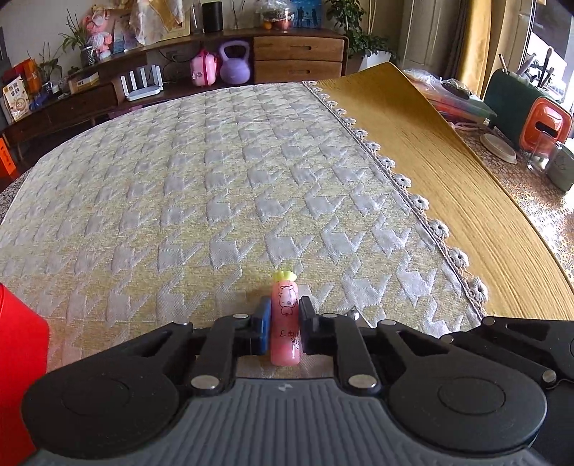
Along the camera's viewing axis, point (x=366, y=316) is 16.6 cm out.
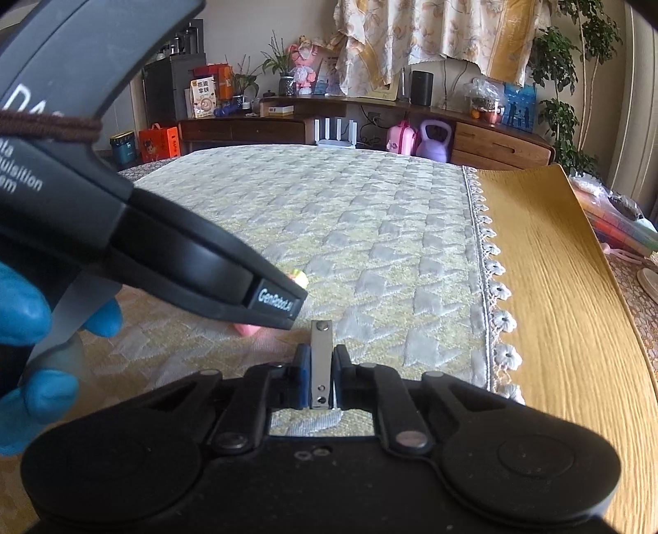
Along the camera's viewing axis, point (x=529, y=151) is 111.6 cm out.
